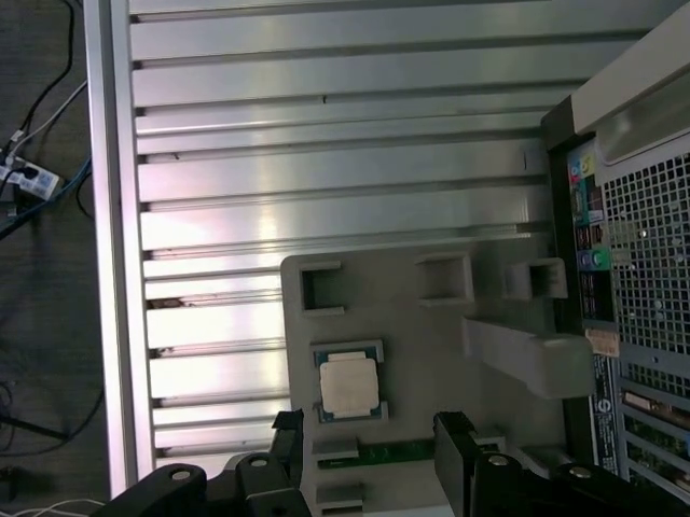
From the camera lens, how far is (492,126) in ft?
1.16

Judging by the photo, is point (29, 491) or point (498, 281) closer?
point (498, 281)

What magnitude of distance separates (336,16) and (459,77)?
4.50 inches

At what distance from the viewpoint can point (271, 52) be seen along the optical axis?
351 millimetres

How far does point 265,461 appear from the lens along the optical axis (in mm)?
106

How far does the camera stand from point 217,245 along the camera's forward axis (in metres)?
0.34

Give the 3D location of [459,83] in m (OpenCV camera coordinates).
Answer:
(0.096, -0.150, 0.353)

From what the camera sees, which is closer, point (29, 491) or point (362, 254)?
point (362, 254)

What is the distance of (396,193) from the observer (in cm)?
34.9

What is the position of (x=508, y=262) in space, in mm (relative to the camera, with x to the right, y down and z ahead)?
(132, -1, 343)

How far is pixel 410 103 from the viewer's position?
0.35m

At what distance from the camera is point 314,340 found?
0.34 m

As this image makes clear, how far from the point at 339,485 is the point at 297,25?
1.225ft

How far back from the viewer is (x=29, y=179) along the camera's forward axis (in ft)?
3.64

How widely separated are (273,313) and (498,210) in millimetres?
202

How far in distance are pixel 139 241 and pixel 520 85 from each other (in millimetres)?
341

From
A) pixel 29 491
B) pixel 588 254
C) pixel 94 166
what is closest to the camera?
pixel 588 254

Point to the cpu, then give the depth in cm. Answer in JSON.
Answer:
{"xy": [349, 385], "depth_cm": 32.0}
